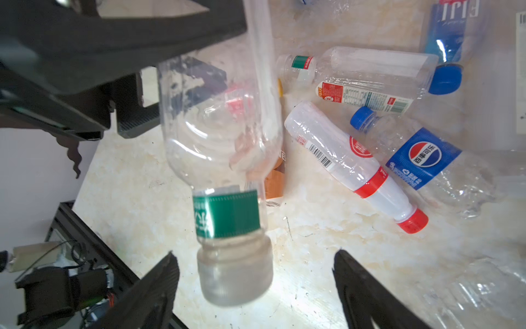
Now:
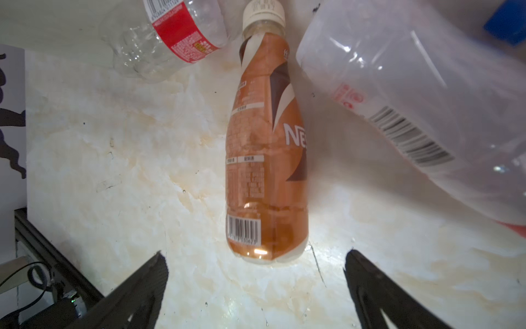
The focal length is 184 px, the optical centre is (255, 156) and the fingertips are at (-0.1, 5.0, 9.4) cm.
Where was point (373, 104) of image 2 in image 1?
[309, 143]
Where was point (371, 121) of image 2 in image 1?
[309, 149]
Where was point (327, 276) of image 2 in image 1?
[294, 234]
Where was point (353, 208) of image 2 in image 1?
[307, 195]
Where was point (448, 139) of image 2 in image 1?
[329, 155]
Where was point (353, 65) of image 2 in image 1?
[301, 129]
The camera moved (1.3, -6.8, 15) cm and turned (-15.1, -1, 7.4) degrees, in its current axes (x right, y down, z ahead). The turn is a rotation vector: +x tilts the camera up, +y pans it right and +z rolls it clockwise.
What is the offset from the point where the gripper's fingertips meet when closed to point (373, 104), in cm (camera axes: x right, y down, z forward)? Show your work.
Same point in image 1: (309, 143)
Lens distortion: small
With the camera's turn undone = (309, 143) rotated by (15.1, 1, -7.4) degrees = (310, 84)
Parallax in x = 310 - 373 = -63 px
Pixels from centre = 310 - 255 = 55 px
Depth = (focal length * move right - pixels from centre * move ahead) / parallax = (184 * 1.3 - 55 * 15) / (-63) = (239.2 - 825) / (-63) = -585.8 / (-63) = 9.3 cm
Right of the camera ~ 6.0 cm
Down from the camera ~ -2.4 cm
From the fingertips = (right, down, depth) - fingertips = (6.0, -2.4, 9.3) - (-0.1, 5.0, 9.4) = (6.1, -7.4, -0.1) cm
Between the fingers? no
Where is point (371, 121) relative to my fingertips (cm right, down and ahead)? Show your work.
Same point in image 1: (309, 149)
Lens distortion: small
With the camera's turn undone = (309, 149) rotated by (15.1, 1, -7.4) degrees = (311, 91)
Parallax in x = 311 - 371 = -60 px
Pixels from centre = 311 - 255 = 56 px
Depth = (focal length * move right - pixels from centre * move ahead) / parallax = (184 * 1.3 - 56 * 15) / (-60) = (239.2 - 840) / (-60) = -600.8 / (-60) = 10.0 cm
Right of the camera = (x - centre x) * depth / focal length = (371 - 255) * 10.0 / 184 = 6.3 cm
Down from the camera = (y - centre y) * depth / focal length = (121 - 156) * 10.0 / 184 = -1.9 cm
From the fingertips = (right, down, depth) - fingertips = (6.3, -1.9, 10.0) - (-0.1, 5.0, 9.4) = (6.4, -6.9, 0.6) cm
Between the fingers? no
